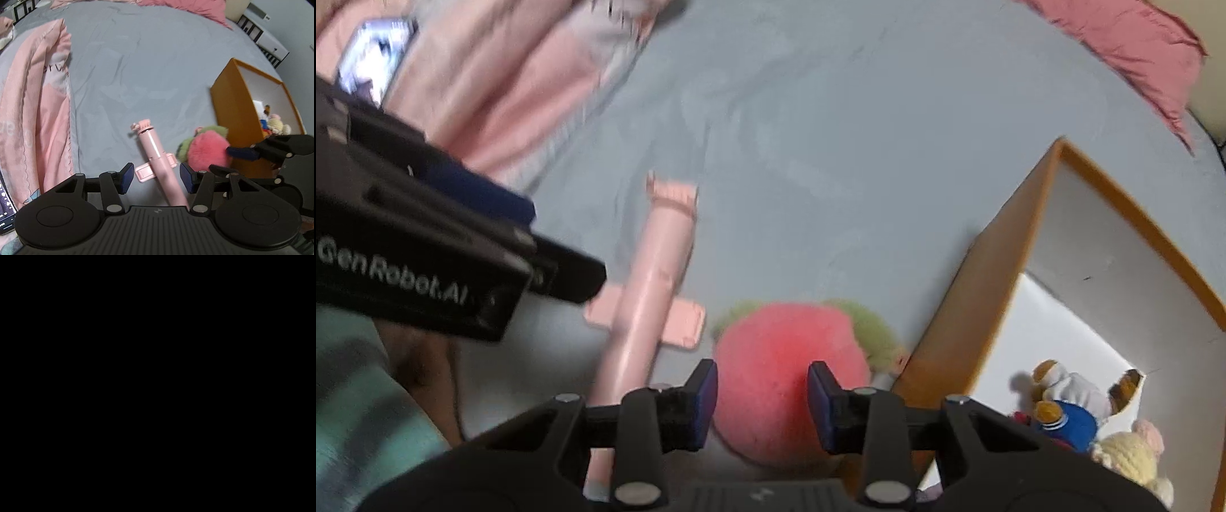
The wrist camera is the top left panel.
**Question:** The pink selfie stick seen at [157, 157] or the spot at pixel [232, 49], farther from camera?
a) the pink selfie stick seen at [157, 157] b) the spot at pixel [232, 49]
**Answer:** b) the spot at pixel [232, 49]

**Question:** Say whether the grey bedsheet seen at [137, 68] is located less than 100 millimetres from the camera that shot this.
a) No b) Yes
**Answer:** a) No

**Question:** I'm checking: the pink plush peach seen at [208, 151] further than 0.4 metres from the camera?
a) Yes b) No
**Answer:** b) No

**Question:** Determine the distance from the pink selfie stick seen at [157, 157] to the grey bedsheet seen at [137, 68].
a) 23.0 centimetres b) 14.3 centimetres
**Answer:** a) 23.0 centimetres

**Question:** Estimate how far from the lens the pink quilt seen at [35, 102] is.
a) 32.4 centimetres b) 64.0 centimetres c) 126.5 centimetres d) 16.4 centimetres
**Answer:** d) 16.4 centimetres

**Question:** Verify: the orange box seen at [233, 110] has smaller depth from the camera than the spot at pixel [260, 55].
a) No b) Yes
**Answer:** b) Yes

